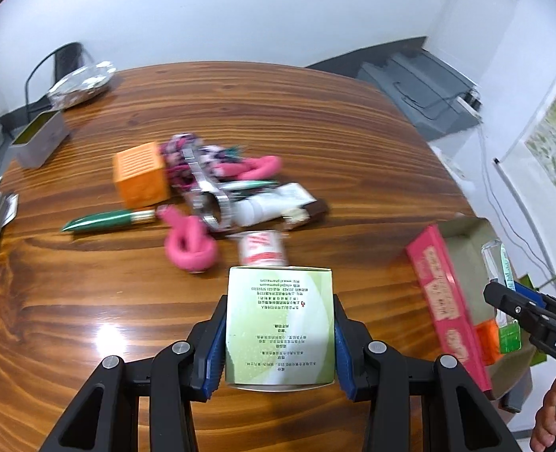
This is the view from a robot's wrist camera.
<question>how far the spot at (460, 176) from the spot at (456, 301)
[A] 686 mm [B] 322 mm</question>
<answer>[A] 686 mm</answer>
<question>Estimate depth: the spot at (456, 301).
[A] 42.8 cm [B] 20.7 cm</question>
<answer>[B] 20.7 cm</answer>
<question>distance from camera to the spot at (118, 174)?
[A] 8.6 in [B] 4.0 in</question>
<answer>[A] 8.6 in</answer>
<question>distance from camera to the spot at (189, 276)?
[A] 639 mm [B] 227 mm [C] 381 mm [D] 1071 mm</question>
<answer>[B] 227 mm</answer>
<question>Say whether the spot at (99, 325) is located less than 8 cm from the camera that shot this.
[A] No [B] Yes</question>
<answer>[A] No</answer>
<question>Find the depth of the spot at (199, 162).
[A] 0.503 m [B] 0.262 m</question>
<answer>[B] 0.262 m</answer>
